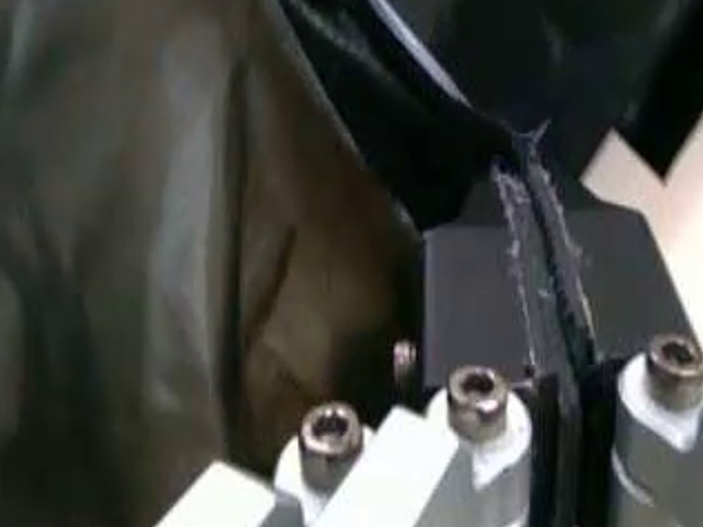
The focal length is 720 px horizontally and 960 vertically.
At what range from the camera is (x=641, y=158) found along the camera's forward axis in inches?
11.94

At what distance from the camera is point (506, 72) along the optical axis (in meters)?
0.34

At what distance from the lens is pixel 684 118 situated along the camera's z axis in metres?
0.29

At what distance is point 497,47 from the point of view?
34.3cm
